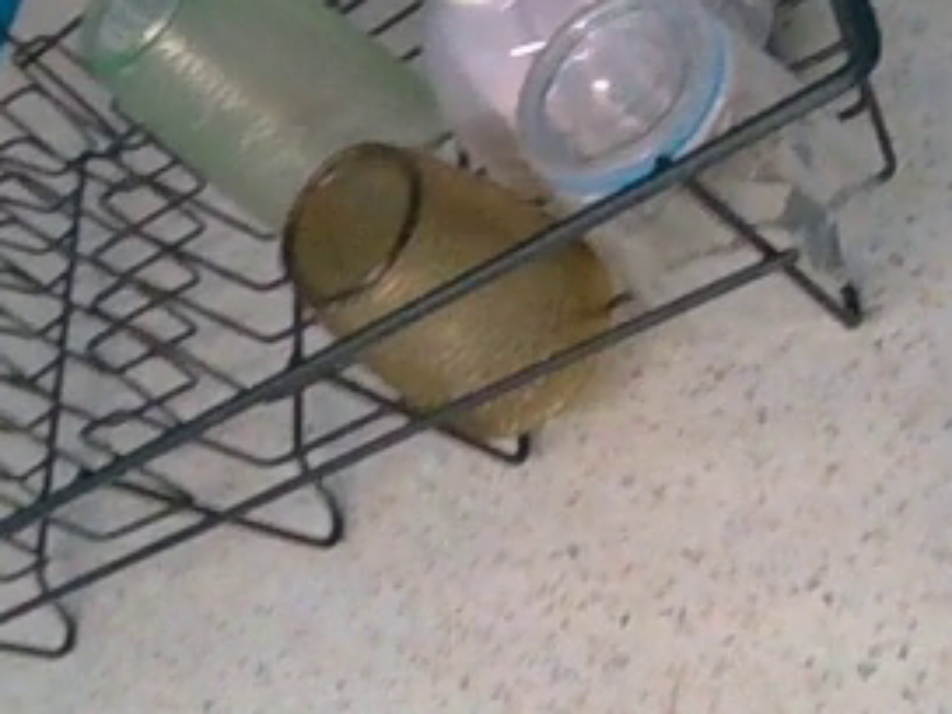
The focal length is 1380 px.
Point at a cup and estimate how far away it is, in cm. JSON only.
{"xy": [243, 71], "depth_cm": 44.2}
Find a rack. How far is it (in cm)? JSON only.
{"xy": [89, 379], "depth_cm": 63.2}
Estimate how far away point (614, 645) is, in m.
0.383
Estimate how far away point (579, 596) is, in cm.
39.8
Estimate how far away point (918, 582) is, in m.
0.333
